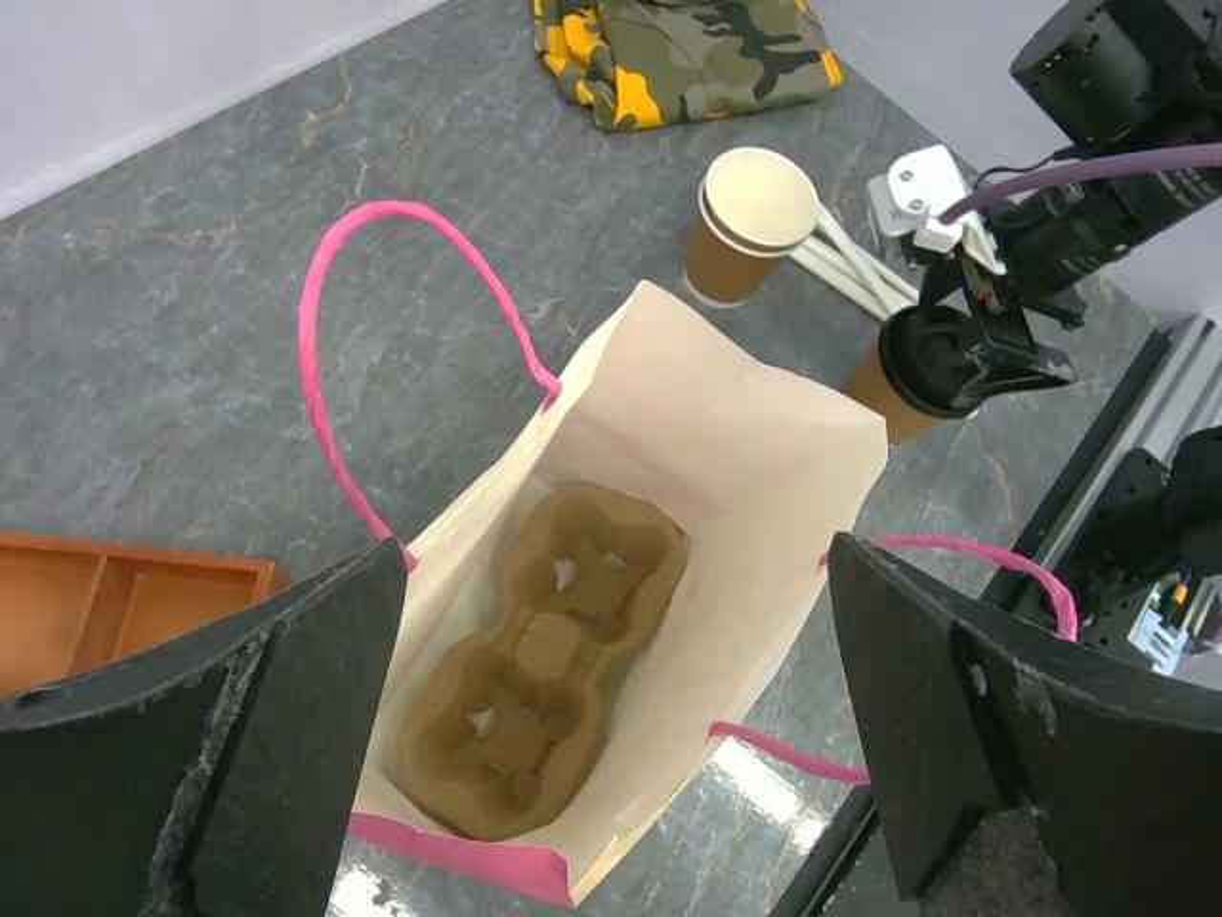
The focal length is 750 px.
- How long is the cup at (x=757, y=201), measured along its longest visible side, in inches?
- It's 4.7 in long.
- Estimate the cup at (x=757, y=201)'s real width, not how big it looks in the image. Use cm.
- 7.9 cm, roughly.
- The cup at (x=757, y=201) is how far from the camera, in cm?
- Roughly 54.4 cm.
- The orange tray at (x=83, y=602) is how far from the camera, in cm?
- Depth: 44.3 cm.
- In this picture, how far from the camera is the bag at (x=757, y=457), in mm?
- The bag at (x=757, y=457) sits about 356 mm away.
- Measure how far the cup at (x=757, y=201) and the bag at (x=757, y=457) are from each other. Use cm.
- ~26.8 cm
